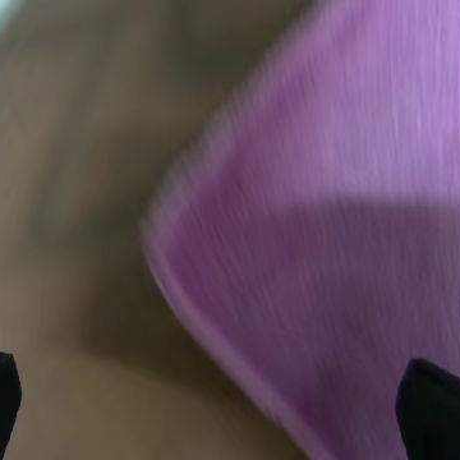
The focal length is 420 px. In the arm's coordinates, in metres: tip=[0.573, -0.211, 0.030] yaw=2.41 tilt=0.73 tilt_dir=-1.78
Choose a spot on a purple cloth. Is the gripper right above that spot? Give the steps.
Purple cloth: pixel (378, 235)
Spot straight below the gripper: (245, 358)
Error right in the image ≈ 0.039 m
Error up in the image ≈ 0.035 m
Image right, in the arm's axes = (cos(yaw), sin(yaw)) = (cos(2.41), sin(2.41)) = (-0.744, 0.668)
Image up, in the arm's axes = (-sin(yaw), cos(yaw)) = (-0.668, -0.744)
Move = error right × image right + error up × image up = 0.039 × (-0.744, 0.668) + 0.035 × (-0.668, -0.744) = (-0.052, 0.000) m
Target = tip + move = (0.573, -0.211) + (-0.052, 0.000) = (0.521, -0.211) m
Length of the move = √((-0.052)² + 0.000²) = 0.052 m
Lined up (within 0.02 m)? 0.052 ≥ 0.02, so no
